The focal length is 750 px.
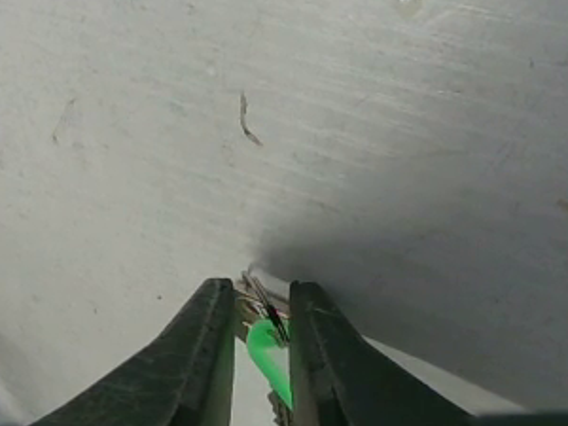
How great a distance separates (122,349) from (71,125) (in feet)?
0.295

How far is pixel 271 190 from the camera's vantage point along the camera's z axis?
0.137m

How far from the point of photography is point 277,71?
117mm

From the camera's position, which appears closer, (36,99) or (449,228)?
(449,228)

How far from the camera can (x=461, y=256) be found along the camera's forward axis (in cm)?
11.7

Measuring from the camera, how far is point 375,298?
0.138 meters

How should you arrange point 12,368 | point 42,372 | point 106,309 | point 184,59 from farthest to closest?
point 12,368
point 42,372
point 106,309
point 184,59

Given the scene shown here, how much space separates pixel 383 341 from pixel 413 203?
38 mm

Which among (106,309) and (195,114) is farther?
(106,309)

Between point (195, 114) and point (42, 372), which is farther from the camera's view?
point (42, 372)

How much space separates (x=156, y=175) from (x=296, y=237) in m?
0.036

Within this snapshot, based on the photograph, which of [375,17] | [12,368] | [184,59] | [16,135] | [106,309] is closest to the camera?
[375,17]

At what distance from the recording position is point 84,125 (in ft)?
0.536

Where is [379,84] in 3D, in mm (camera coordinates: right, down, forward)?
(14, -18, 106)

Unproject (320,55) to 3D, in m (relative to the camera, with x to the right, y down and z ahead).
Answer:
(0.005, -0.023, 0.109)

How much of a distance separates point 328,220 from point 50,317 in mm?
155

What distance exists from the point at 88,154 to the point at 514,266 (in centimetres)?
10.1

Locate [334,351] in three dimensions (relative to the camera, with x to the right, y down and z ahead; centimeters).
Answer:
(0.7, 1.9, 10.1)

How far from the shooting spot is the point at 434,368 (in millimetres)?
140

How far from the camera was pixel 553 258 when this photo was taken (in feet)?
0.349

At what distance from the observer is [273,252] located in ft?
0.487

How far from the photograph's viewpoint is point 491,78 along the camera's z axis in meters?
0.095

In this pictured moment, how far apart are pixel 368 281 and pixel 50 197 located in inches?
3.90
